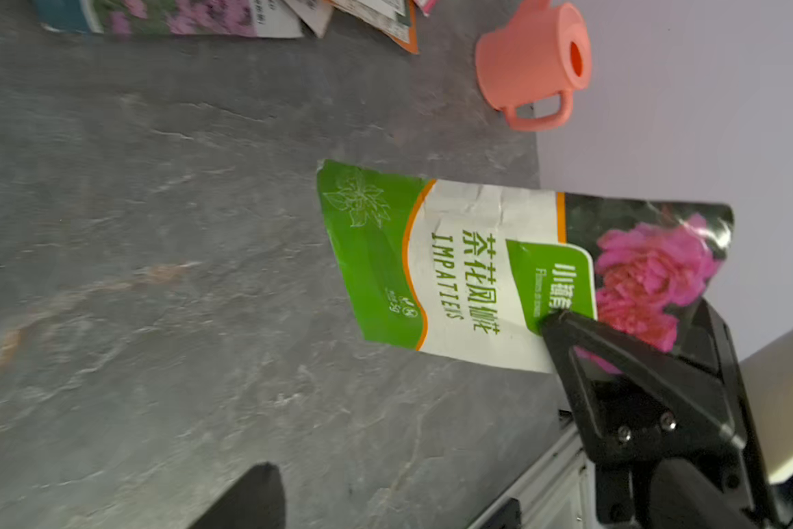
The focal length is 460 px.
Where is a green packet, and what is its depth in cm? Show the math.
Location: (461, 260)
Opposite edges: (335, 255), (700, 295)
Size in the image = sqrt((700 - 335)^2 + (295 - 255)^2) = 367 px
True size: about 15.5 cm
Depth = focal length * true size / size in the image = 460 * 15.5 / 367 = 19.4 cm
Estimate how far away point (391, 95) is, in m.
0.47
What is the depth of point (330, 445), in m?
0.38
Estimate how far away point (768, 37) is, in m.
0.59
